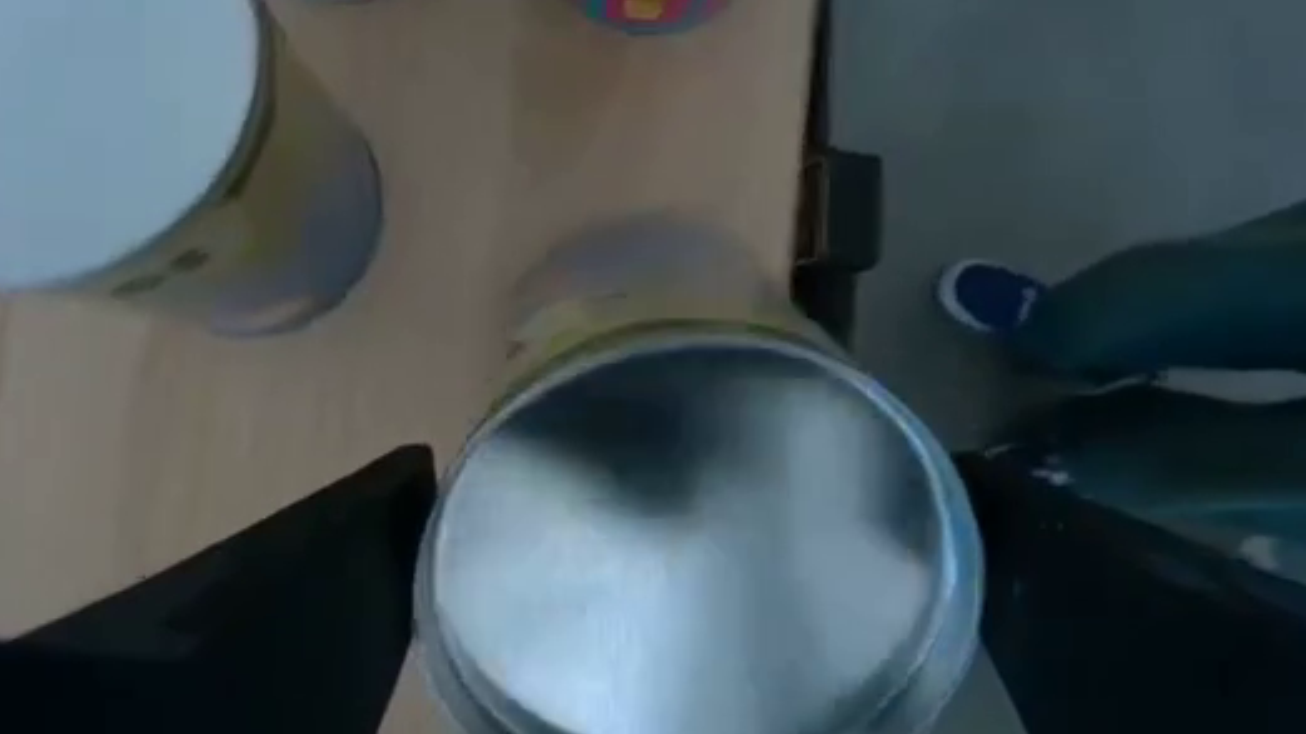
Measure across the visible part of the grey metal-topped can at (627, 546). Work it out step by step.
Physical size ≈ 6.6 cm
Endpoints: (424, 546), (981, 546)
Size in pixels = 981 − 424 = 557 px
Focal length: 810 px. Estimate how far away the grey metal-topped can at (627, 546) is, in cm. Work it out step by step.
Distance = focal length × physical size ÷ size in pixels = 810 × 6.6 ÷ 557 = 9.6 cm
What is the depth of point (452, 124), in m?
0.218
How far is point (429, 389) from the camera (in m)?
0.215
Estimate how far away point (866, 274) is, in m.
1.236
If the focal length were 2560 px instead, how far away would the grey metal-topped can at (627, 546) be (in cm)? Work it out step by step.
Distance = focal length × physical size ÷ size in pixels = 2560 × 6.6 ÷ 557 = 30.3 cm
